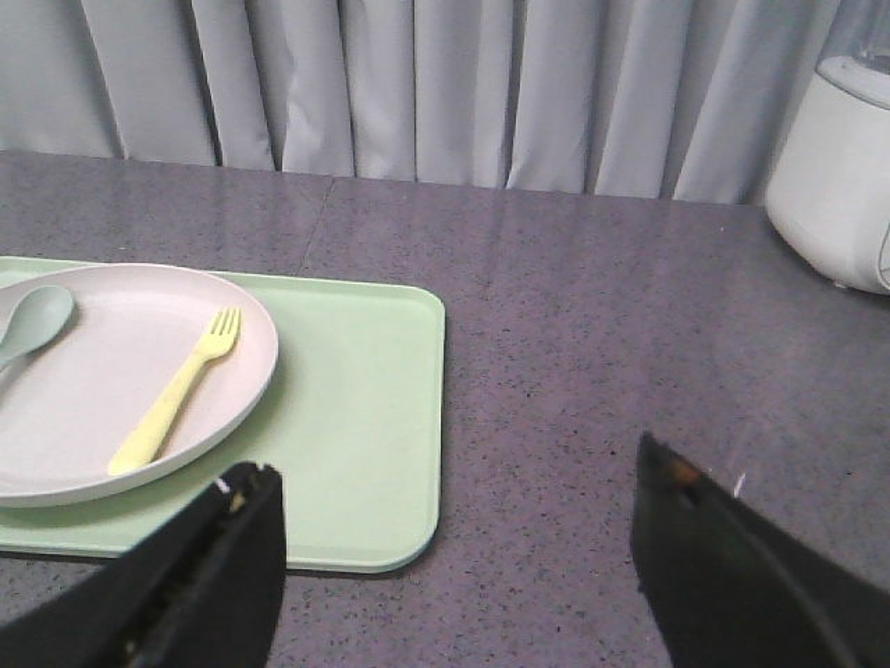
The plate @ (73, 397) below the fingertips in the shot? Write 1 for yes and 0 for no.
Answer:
0.
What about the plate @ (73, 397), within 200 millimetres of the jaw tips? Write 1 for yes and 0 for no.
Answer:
0
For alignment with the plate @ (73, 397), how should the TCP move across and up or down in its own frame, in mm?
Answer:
In the gripper frame, pointing the fingers straight at the plate @ (73, 397) calls for a shift of 235 millimetres to the left and 127 millimetres down.
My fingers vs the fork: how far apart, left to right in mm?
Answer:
176 millimetres to the left to line up with the fork.
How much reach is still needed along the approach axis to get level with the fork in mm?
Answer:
Roughly 238 millimetres ahead of the tips.
